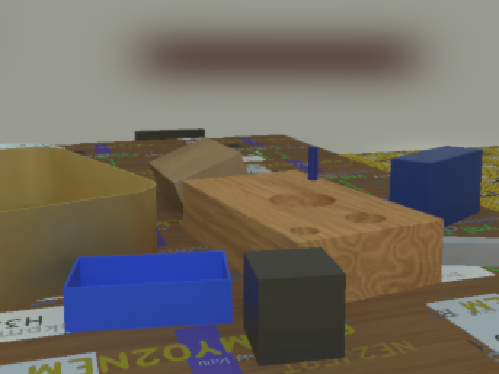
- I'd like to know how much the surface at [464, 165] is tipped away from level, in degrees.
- 90°
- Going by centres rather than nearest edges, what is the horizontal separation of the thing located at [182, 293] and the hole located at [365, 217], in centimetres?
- 15.3 cm
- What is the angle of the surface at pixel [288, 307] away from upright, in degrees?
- 0°
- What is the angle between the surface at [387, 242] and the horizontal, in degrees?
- 90°
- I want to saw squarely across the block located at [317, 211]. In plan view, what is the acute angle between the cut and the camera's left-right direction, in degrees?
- 25°
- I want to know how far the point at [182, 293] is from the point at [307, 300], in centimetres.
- 8.6 cm
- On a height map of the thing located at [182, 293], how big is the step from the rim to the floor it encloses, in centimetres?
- 2.6 cm
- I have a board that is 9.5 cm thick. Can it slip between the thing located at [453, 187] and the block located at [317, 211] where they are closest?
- no
